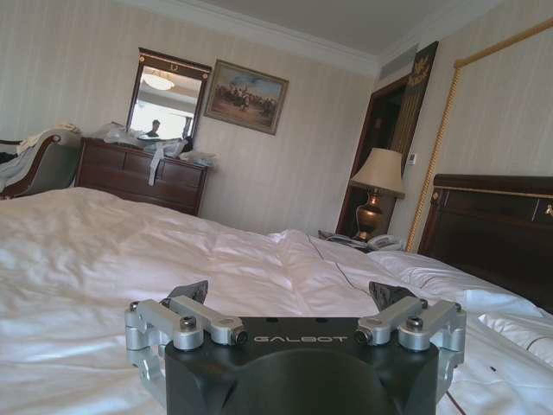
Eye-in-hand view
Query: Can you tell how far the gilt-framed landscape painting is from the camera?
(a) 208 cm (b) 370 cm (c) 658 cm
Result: b
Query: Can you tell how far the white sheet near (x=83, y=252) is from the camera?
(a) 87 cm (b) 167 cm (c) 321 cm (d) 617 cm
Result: a
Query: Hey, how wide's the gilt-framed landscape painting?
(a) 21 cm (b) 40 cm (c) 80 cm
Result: c
